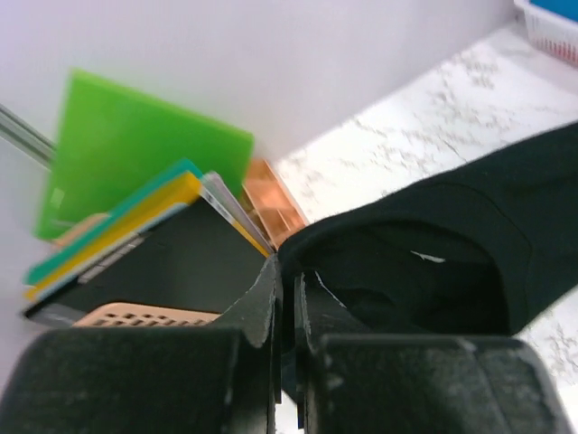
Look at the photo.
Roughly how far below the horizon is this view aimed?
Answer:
51 deg
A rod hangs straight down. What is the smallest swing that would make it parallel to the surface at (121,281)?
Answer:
2 deg
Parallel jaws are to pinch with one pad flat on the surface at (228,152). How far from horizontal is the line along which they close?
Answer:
14 deg
